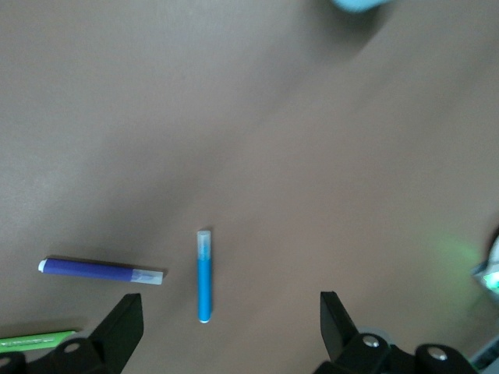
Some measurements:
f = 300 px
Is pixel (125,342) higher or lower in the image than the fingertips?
lower
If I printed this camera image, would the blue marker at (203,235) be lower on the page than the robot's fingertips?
no
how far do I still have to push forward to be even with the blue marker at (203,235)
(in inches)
about 7.7 in
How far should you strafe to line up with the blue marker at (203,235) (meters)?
left 0.044 m
